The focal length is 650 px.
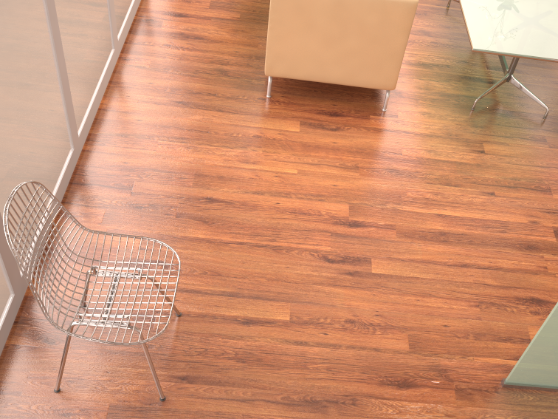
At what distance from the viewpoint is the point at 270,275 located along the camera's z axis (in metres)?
3.32

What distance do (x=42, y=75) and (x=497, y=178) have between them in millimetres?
2653

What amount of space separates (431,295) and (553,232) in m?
0.97

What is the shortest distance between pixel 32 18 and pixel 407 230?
7.00 ft

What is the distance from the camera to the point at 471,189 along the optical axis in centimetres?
394

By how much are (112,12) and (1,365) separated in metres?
2.40

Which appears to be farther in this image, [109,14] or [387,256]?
[109,14]

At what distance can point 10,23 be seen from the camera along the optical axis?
8.92ft

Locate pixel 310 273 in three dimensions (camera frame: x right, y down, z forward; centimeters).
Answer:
(16, 33, 335)

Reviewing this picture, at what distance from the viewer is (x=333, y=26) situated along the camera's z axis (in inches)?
158

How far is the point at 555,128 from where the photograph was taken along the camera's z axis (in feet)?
14.7

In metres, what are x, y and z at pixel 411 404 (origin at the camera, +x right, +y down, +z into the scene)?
(0.59, 0.88, 2.85)

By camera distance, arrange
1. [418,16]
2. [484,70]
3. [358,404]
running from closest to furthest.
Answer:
[358,404], [484,70], [418,16]

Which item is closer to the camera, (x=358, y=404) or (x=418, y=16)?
(x=358, y=404)

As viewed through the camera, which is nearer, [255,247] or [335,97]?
[255,247]

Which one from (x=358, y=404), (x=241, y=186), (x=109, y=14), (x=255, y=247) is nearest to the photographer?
(x=358, y=404)

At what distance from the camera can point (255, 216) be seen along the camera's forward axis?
361 centimetres

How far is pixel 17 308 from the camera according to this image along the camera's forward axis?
2992mm

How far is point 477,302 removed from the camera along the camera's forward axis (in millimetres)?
3305

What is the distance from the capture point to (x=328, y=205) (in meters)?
3.72

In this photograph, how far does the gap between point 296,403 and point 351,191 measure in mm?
1435

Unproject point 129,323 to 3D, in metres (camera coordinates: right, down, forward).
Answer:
(-0.59, 0.45, 2.57)

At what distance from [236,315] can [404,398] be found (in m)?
0.88
